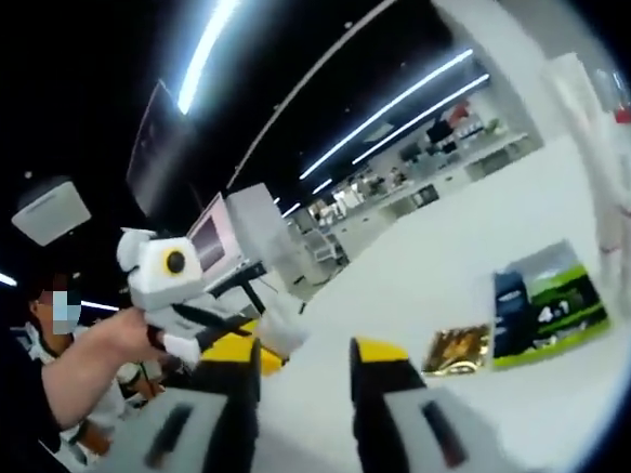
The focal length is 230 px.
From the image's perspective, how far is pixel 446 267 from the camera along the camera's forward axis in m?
0.33

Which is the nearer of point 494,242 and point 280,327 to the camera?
point 280,327

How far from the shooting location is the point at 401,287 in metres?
0.38

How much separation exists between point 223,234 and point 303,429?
63.2 centimetres

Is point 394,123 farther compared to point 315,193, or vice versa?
point 315,193

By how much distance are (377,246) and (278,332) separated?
0.69 metres

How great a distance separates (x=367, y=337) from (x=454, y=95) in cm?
503.1

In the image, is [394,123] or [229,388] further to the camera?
[394,123]

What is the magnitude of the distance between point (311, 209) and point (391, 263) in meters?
4.81

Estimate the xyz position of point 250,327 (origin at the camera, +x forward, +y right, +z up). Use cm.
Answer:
(16.6, -5.1, -7.3)

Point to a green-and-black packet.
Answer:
[548,305]

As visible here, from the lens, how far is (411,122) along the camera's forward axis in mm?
4034

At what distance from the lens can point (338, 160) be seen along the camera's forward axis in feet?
16.17

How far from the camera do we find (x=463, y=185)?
1814mm

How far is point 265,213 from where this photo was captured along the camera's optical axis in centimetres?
438.7

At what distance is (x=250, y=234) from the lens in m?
4.18

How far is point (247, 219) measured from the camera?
13.894 ft

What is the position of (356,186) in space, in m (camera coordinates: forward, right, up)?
(4.767, 0.890, 1.073)
